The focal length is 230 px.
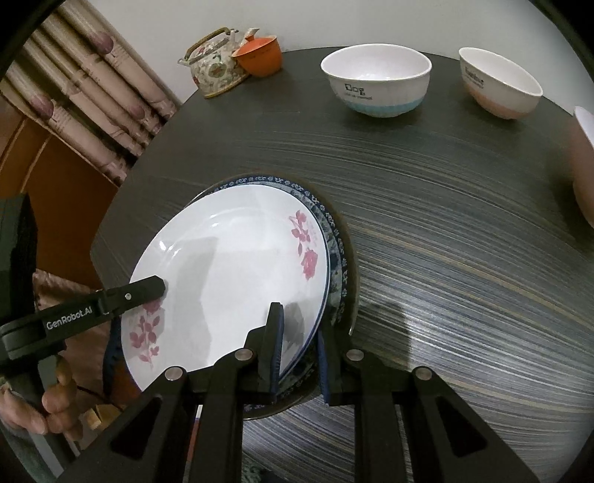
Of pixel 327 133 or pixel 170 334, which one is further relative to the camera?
pixel 327 133

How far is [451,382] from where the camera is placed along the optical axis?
0.348 feet

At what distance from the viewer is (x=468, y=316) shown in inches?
4.64

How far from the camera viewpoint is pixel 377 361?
0.07 metres

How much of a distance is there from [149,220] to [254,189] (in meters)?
0.21

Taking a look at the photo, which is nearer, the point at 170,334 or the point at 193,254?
the point at 170,334

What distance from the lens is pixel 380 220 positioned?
165 mm

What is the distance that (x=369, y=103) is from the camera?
169 millimetres

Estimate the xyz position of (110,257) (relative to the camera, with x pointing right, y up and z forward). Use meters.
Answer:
(-0.309, -0.008, 0.287)

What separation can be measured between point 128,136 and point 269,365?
0.95 m

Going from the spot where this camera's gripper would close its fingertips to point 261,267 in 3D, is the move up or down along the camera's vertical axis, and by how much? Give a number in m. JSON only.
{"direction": "up", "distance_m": 0.027}

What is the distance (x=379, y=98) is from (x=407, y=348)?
198 millimetres

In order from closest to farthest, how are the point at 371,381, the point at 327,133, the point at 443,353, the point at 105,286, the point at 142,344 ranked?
the point at 371,381 < the point at 443,353 < the point at 142,344 < the point at 327,133 < the point at 105,286

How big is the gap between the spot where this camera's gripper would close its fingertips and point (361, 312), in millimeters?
45

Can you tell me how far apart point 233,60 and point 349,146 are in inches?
12.80

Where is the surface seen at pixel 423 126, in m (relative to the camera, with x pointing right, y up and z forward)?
(0.129, 0.129, 0.184)

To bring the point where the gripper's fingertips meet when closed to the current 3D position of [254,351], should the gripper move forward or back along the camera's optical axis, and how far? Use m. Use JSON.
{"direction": "back", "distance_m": 0.052}

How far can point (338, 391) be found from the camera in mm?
62

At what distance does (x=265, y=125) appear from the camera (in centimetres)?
26.0

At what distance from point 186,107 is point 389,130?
1.523 feet

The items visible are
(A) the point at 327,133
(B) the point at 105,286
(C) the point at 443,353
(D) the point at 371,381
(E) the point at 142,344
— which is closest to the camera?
(D) the point at 371,381

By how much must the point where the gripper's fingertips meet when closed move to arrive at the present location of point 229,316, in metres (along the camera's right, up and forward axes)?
(-0.046, -0.006, 0.015)

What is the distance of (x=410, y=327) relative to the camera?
0.13m

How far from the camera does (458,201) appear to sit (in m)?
0.15

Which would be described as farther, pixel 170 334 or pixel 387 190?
pixel 387 190

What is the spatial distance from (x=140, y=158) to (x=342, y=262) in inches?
19.98

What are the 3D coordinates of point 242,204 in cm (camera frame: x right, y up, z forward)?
(-4.1, 3.6, 16.8)
